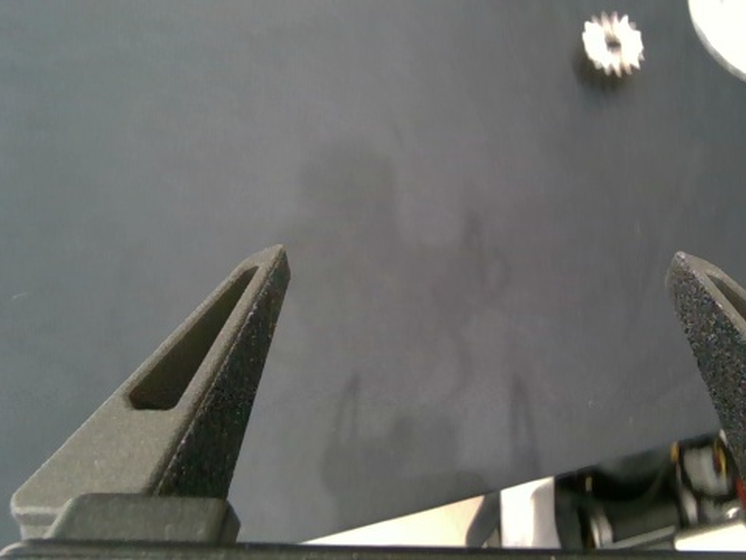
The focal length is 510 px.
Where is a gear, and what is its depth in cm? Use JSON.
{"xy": [611, 36], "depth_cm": 35.9}
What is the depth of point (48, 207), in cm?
33.2
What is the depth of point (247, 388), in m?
0.099
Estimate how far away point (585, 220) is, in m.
0.354
